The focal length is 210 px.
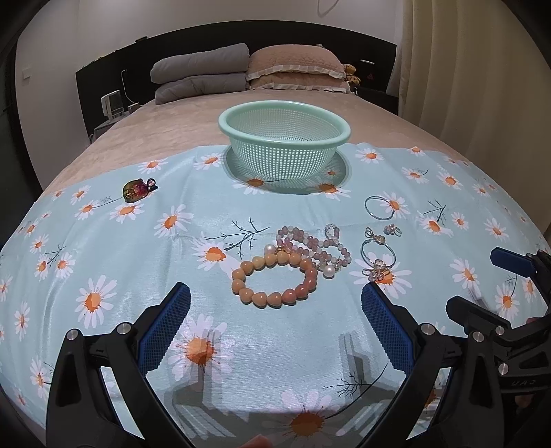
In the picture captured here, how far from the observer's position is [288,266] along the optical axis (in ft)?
0.661

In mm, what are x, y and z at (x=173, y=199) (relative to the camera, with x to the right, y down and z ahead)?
(-141, -34, 269)

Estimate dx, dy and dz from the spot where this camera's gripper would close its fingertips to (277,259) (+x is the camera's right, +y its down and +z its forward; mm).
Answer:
(2, -1, 74)

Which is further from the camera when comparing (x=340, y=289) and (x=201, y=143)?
(x=201, y=143)

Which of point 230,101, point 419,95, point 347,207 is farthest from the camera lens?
point 419,95

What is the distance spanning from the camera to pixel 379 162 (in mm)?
354

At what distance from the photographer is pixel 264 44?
1199 millimetres

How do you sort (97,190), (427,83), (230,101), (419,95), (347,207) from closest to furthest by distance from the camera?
(347,207) → (97,190) → (230,101) → (427,83) → (419,95)

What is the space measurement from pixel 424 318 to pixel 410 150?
441 mm

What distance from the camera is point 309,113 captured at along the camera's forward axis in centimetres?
36.9

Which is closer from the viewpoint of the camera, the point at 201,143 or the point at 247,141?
the point at 247,141

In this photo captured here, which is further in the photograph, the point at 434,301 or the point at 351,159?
the point at 351,159

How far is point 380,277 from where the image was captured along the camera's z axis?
0.623 feet

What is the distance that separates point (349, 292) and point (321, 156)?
0.586ft

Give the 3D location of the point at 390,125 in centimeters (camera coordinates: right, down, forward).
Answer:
(40.7, -34.6, 60.8)

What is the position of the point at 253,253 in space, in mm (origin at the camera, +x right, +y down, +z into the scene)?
(-22, 29, 212)

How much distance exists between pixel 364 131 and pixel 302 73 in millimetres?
954

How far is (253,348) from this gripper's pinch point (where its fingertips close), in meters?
0.061

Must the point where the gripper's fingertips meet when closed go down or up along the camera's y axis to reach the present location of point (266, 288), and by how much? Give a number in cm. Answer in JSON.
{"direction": "down", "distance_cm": 2.2}

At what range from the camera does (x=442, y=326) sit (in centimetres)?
13.8

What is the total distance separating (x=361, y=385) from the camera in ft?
0.372

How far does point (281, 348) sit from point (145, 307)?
124mm

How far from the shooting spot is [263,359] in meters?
0.134

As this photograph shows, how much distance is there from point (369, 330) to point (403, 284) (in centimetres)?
6.5

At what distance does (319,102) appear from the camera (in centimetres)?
80.1

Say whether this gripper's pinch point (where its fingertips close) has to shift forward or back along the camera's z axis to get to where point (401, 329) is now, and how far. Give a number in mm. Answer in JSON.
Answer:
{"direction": "back", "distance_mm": 65}

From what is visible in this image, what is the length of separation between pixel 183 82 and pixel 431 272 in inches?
56.19
